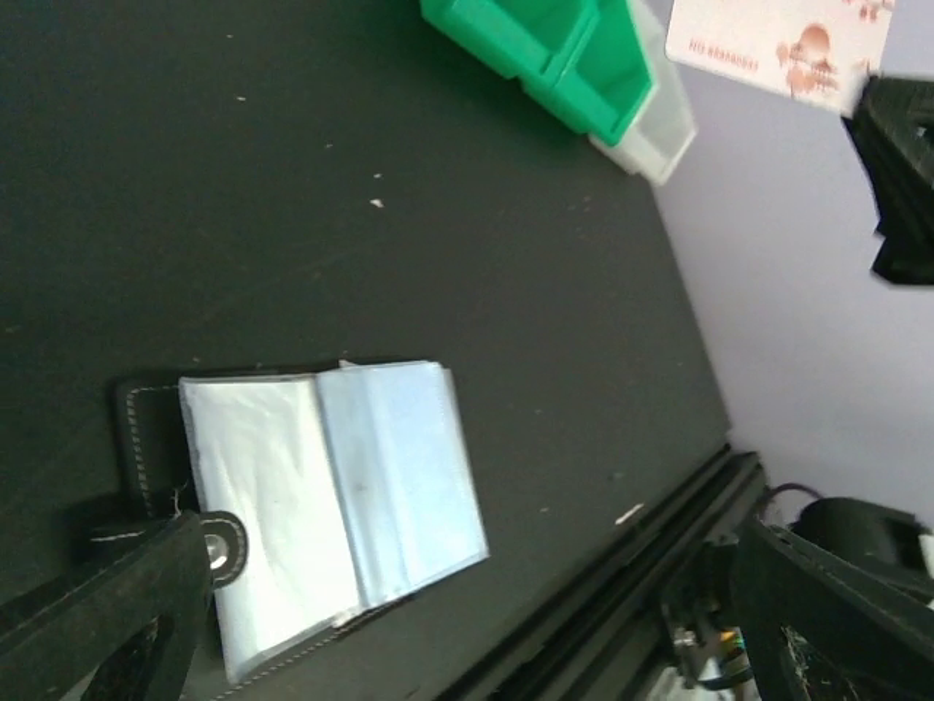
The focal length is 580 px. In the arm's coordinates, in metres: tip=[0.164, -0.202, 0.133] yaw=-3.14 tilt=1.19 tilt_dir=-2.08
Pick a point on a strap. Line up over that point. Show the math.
Strap: at (221, 548)
Where the gripper would land: (144, 594)
Offset right in the image ≈ 0.006 m
Offset up in the image ≈ 0.011 m
Image right, in the arm's axes = (cos(yaw), sin(yaw)) = (cos(-3.14), sin(-3.14)) = (-1.000, -0.002)
Image up, in the arm's axes = (-sin(yaw), cos(yaw)) = (0.002, -1.000)
Move = offset right * image right + offset up * image up = 0.006 * (-1.000, -0.002) + 0.011 * (0.002, -1.000) = (-0.006, -0.011) m
Target = tip + move = (0.164, -0.202) + (-0.006, -0.011) = (0.158, -0.213) m
Distance to move = sqrt((-0.006)^2 + (-0.011)^2) = 0.013 m
Already lined up (within 0.02 m)? 0.013 < 0.02, so yes
